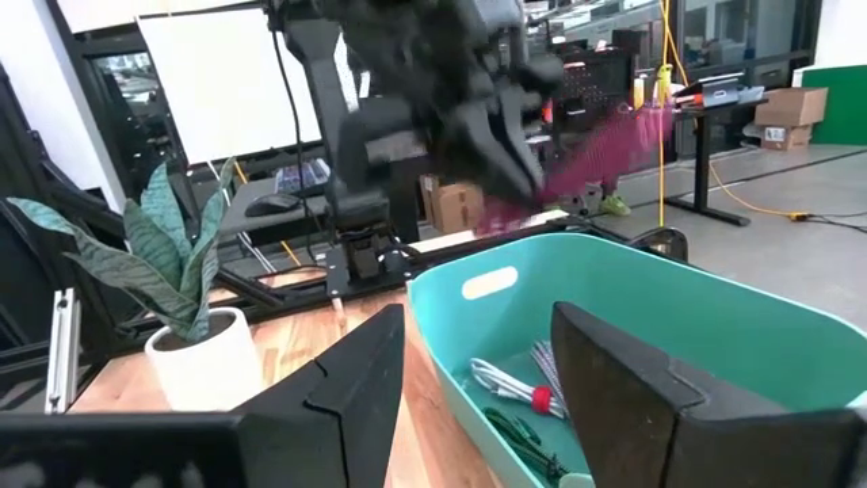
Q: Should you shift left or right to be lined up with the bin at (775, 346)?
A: Right.
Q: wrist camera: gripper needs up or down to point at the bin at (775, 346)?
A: Down.
